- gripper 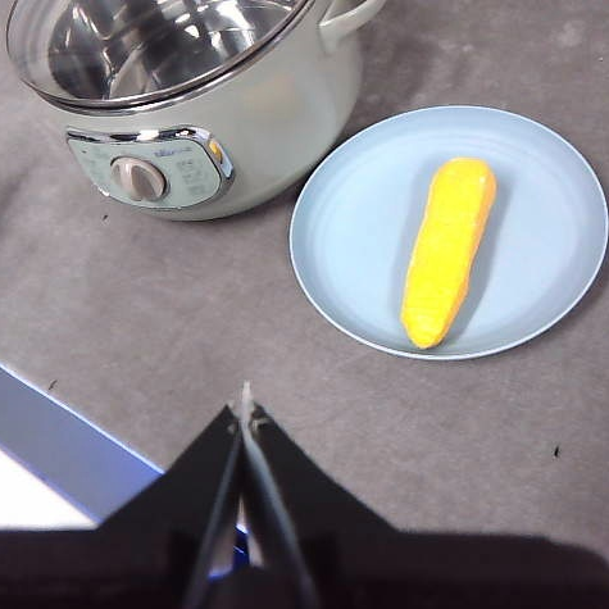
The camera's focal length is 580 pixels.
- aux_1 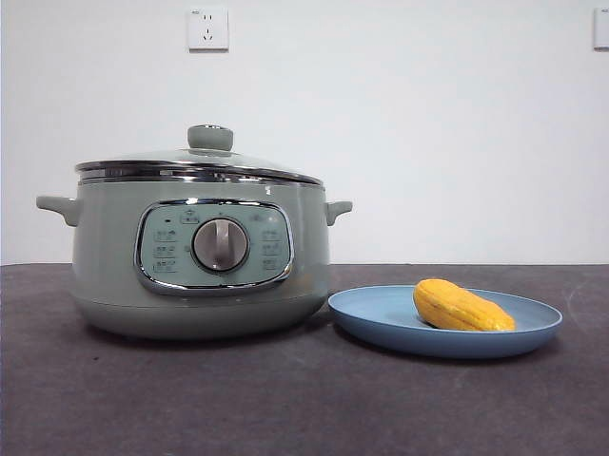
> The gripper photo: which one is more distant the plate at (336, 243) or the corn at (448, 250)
the plate
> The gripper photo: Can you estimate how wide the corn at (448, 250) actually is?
roughly 3.6 cm
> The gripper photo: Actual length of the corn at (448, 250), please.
roughly 13.2 cm
